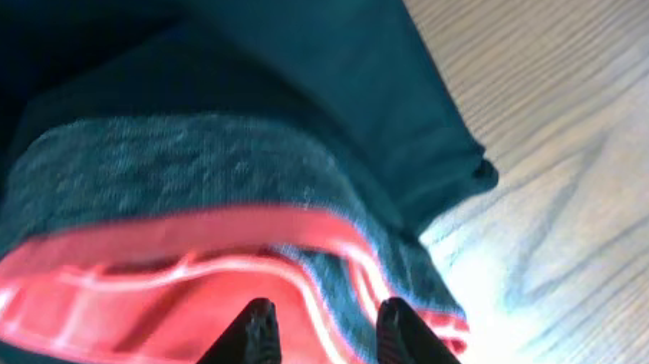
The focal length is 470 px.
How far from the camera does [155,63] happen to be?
0.191m

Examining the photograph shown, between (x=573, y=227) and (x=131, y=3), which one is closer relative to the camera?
(x=131, y=3)

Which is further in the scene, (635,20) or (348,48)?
(635,20)

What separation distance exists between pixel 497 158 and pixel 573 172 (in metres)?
0.050

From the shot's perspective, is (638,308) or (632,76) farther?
(638,308)

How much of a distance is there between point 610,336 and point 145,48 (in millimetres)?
305

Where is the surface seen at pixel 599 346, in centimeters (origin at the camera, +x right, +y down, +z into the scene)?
(16.6, 9.9, 28.3)

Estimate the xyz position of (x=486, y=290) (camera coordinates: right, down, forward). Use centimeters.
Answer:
(8.8, 5.9, 25.6)

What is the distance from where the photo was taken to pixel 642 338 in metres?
0.291

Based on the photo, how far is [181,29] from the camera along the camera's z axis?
19.6 cm

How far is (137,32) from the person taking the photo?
0.194m

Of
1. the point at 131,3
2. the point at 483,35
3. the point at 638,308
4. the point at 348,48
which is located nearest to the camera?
the point at 131,3

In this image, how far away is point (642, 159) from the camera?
0.269 metres

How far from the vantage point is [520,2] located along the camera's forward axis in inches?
9.20

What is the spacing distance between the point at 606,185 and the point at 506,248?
72 millimetres

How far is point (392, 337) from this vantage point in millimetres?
84

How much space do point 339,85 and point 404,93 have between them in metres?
0.033

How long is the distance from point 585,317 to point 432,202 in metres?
0.127

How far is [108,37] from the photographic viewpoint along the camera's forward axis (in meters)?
0.191

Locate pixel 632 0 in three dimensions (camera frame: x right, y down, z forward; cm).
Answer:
(17.1, -10.1, 25.0)

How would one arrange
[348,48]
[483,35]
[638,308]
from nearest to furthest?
1. [348,48]
2. [483,35]
3. [638,308]

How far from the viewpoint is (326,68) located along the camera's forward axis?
8.34 inches

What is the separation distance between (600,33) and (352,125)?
15.2cm
